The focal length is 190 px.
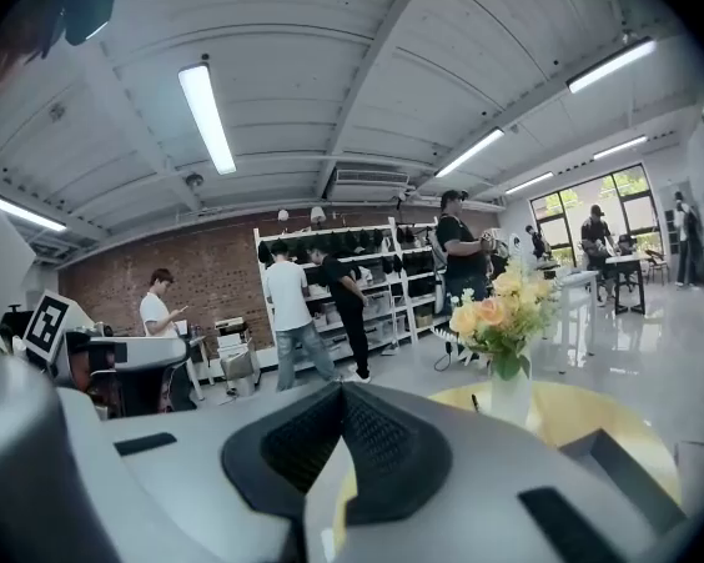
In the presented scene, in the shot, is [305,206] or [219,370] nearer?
[219,370]

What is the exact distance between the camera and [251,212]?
267.7 cm

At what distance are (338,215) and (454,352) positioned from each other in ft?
8.213

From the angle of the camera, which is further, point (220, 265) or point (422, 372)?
point (220, 265)

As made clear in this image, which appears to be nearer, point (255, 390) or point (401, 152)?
point (255, 390)

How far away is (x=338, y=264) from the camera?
6.424 feet

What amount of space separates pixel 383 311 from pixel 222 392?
2.445 meters

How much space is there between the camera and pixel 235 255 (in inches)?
102.01

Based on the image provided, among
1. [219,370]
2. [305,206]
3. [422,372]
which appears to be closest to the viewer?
[422,372]

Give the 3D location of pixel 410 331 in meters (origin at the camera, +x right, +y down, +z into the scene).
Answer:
(0.891, 0.757, 2.746)

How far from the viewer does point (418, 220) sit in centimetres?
366.6

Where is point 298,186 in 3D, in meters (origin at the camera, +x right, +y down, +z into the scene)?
(-0.887, -1.621, 2.940)

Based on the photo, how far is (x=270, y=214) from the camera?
2.849 meters

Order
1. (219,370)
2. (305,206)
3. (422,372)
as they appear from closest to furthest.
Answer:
(422,372) < (219,370) < (305,206)

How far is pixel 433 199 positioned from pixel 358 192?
1667mm

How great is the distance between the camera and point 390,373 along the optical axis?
1.952m

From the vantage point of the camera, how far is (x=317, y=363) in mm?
1878

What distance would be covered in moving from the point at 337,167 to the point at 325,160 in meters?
0.203

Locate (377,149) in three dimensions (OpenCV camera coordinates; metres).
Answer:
(0.375, -1.885, 2.371)

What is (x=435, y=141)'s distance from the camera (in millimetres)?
2278

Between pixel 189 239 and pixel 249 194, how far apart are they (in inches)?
47.99

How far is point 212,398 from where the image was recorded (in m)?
1.733

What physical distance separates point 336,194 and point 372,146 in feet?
3.041
